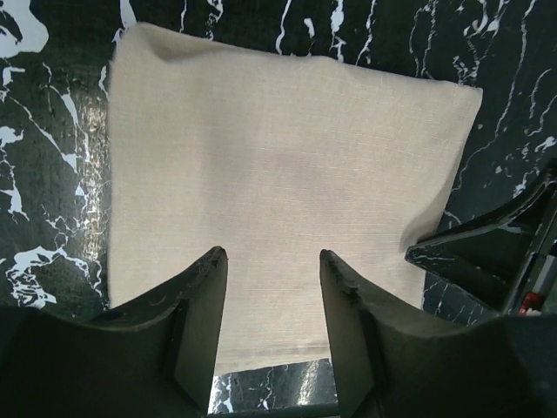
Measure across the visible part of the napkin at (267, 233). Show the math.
True size: about 25.5 cm
Edges: (242, 370), (300, 57)
Size in pixels = sqrt((300 - 242)^2 + (370 - 57)^2) = 318 px
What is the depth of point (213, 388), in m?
0.296
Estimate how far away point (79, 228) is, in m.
0.221
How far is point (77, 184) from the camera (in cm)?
21.2
